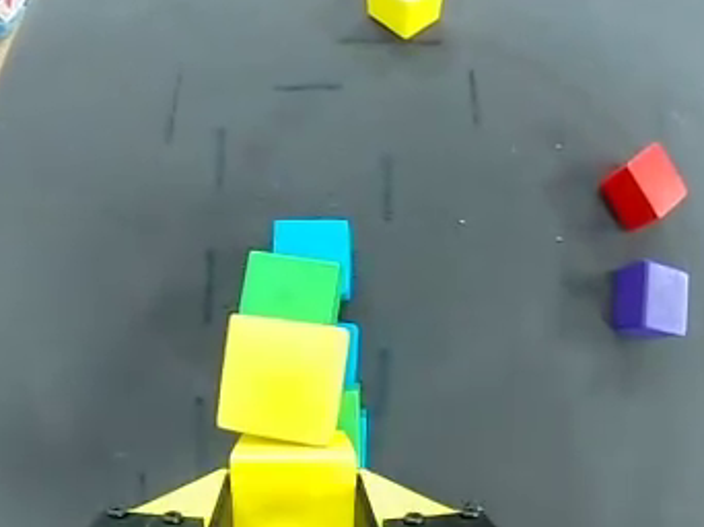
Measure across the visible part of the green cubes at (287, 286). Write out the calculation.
Actual span ~ 3.1 cm
Edge pixels: (244, 281), (340, 294)
Span in the image = sqrt((340 - 244)**2 + (294 - 281)**2) = 97 px
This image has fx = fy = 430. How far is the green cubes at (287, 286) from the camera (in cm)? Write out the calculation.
Depth = focal length * actual span / span in the image = 430 * 3.1 / 97 = 13.7 cm
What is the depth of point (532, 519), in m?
0.170
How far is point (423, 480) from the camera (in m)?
0.182
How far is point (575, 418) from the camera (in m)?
0.171
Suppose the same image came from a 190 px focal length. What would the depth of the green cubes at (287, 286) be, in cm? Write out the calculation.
Depth = focal length * actual span / span in the image = 190 * 3.1 / 97 = 6.1 cm
